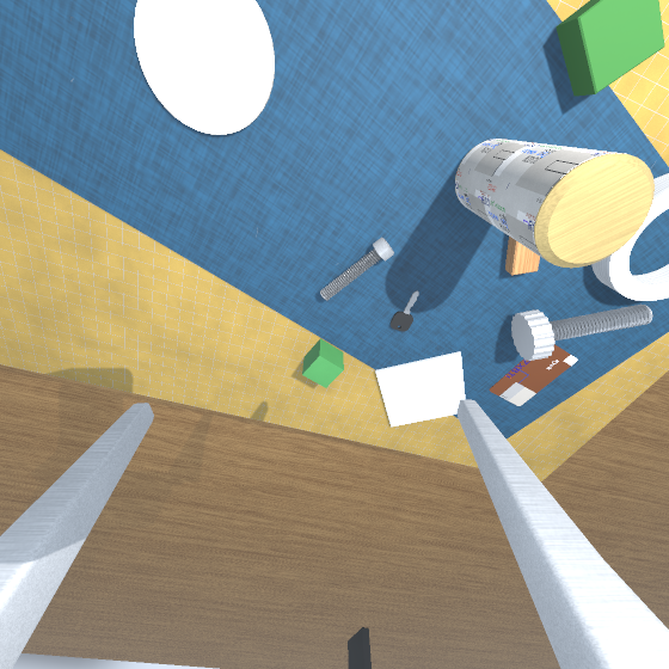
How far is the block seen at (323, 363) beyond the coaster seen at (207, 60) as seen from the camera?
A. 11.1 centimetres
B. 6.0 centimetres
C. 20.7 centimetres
A
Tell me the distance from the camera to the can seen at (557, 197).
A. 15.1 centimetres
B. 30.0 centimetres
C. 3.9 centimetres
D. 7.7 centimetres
A
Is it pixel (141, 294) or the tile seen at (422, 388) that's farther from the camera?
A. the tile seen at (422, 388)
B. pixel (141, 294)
A
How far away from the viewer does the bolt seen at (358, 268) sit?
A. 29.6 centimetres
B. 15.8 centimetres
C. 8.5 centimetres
A
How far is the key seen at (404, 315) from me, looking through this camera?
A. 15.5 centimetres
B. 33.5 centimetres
B
